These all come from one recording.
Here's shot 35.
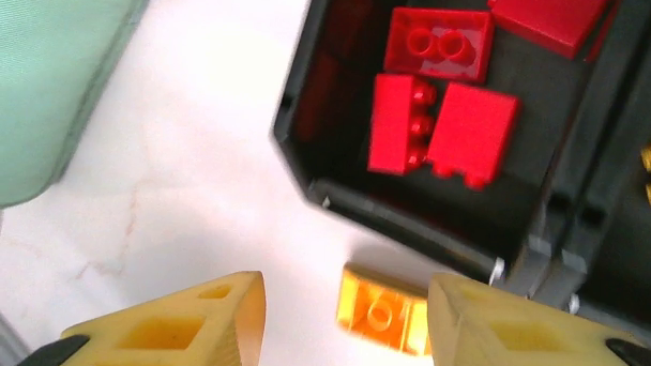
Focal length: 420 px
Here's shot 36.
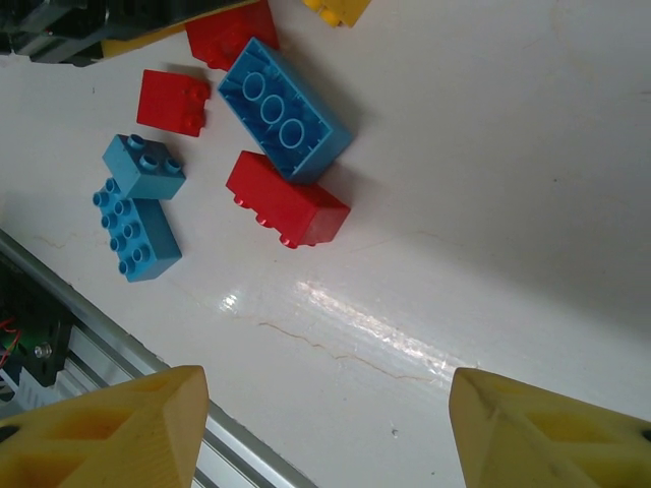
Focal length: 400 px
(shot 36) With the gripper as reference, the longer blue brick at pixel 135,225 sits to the left.
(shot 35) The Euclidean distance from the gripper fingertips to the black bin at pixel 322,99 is 0.118 meters.
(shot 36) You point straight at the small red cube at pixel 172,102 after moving 0.087 meters left and 0.043 meters up.
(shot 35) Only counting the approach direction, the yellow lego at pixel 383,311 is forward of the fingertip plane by 0.094 meters.
